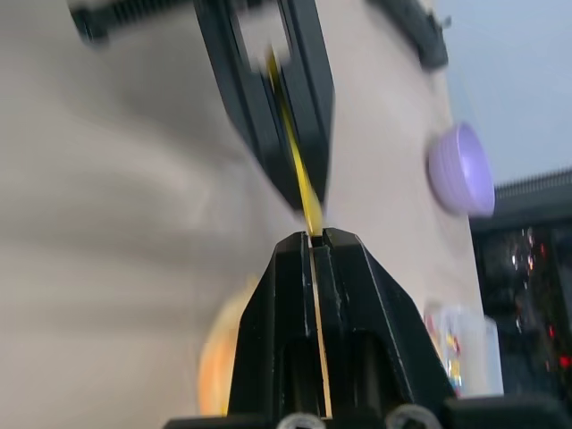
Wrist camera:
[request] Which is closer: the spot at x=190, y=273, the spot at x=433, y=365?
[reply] spot at x=433, y=365
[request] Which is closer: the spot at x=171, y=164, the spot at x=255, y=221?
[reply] spot at x=171, y=164
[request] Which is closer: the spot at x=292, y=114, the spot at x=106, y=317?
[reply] spot at x=292, y=114
